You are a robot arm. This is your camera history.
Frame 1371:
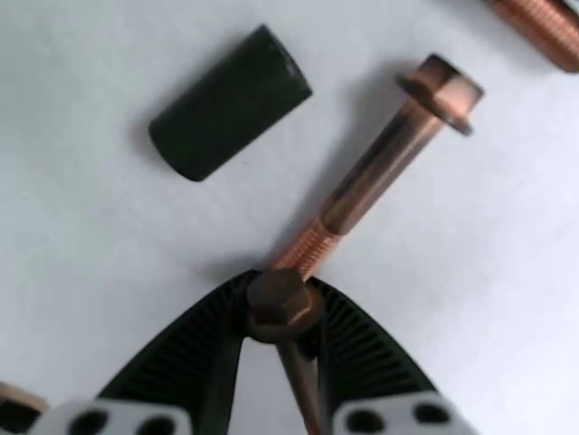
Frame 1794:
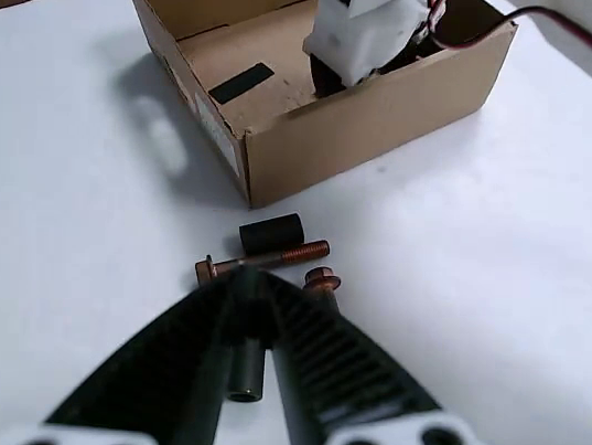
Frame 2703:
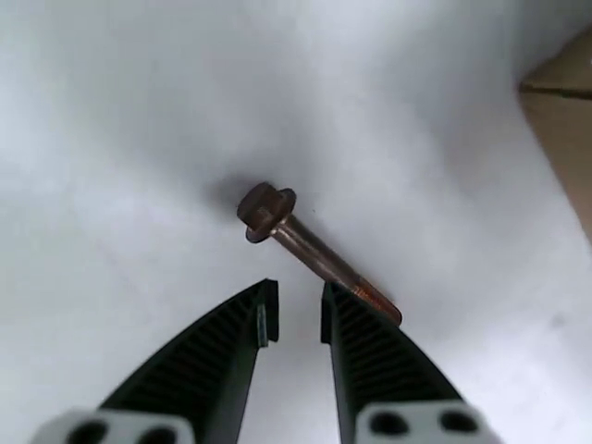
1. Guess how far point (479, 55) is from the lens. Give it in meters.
0.140 m
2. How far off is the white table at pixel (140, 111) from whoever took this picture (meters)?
0.125 m
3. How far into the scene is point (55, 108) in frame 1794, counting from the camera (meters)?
0.350 m
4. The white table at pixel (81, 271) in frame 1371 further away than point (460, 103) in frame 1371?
yep
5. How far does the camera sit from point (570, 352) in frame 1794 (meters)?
0.251 m
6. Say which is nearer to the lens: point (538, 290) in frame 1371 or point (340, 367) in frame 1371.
point (340, 367) in frame 1371
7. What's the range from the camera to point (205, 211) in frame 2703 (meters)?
0.139 m
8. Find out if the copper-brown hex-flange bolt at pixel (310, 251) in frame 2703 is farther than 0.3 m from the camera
nope
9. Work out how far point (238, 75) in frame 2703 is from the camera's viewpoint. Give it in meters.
0.127 m
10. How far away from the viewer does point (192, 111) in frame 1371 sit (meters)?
0.087 m
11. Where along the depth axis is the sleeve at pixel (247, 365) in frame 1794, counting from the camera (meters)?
0.231 m
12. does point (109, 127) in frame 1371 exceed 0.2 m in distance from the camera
nope
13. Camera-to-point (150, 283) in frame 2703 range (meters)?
0.144 m
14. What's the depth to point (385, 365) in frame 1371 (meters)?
0.089 m
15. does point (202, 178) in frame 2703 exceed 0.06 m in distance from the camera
yep
